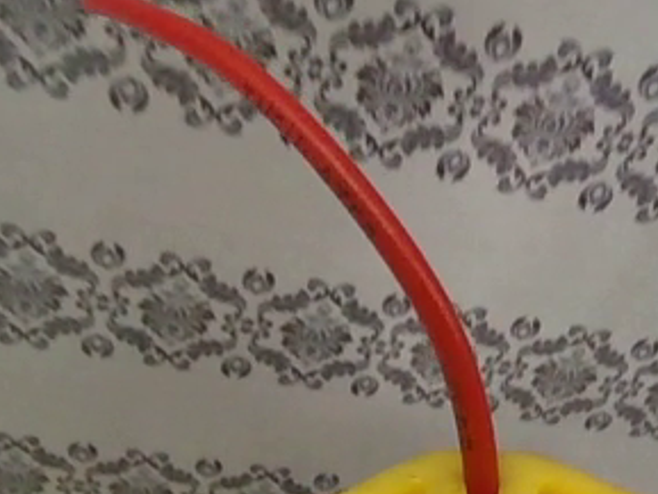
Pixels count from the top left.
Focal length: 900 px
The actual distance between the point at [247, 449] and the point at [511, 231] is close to 18.3 cm.
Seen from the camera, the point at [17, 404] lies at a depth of 43.7 cm.
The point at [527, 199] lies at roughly 34.6 cm from the camera.
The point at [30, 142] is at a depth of 33.8 cm.
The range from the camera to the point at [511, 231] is 35.7 cm.
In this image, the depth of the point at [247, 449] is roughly 45.8 cm.
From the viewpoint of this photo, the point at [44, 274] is 38.2 cm away.
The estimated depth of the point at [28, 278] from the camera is 38.4 cm.
